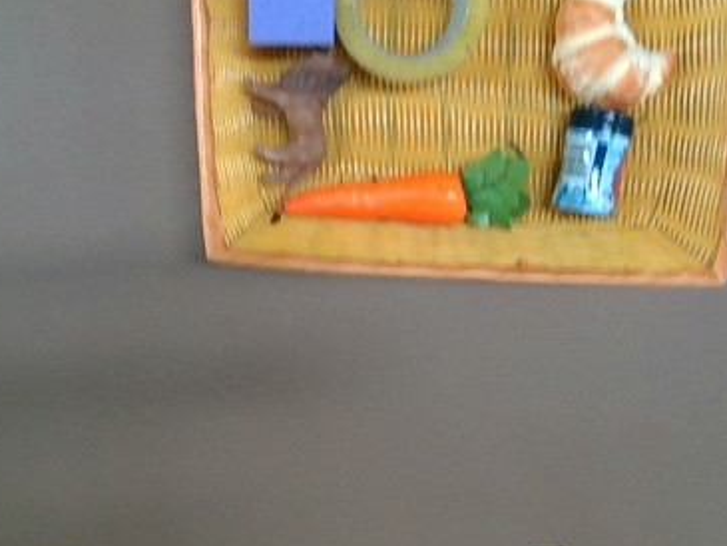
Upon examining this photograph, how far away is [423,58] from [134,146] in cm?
23.8

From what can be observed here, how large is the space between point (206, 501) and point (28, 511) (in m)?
0.16

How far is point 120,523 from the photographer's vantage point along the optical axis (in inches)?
26.07

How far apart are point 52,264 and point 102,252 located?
1.69 inches

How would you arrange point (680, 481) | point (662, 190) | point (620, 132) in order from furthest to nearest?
point (680, 481), point (662, 190), point (620, 132)

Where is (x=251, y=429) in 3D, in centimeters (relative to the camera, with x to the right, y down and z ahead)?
(-9.4, 13.2, 65.0)

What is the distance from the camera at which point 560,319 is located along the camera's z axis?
63.8cm

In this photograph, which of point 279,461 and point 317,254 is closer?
point 317,254

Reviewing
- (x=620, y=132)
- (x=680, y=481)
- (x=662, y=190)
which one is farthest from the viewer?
(x=680, y=481)

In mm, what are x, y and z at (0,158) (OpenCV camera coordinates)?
(-292, -92, 616)

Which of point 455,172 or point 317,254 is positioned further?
point 455,172

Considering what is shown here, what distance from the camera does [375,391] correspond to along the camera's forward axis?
0.65 m

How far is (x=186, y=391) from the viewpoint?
645 millimetres

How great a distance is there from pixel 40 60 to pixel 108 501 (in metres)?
0.37

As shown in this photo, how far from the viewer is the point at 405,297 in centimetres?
63.4

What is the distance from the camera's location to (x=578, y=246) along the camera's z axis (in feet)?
1.97

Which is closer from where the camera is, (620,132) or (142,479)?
(620,132)

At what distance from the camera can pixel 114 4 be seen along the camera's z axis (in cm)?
59.7

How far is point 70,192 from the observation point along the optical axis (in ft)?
2.04

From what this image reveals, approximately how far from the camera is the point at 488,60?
60.7 centimetres

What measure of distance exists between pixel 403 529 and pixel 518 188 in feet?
1.00

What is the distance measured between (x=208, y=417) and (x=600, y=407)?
331mm

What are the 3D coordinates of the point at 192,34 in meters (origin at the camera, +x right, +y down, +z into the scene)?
(-0.134, -0.186, 0.602)
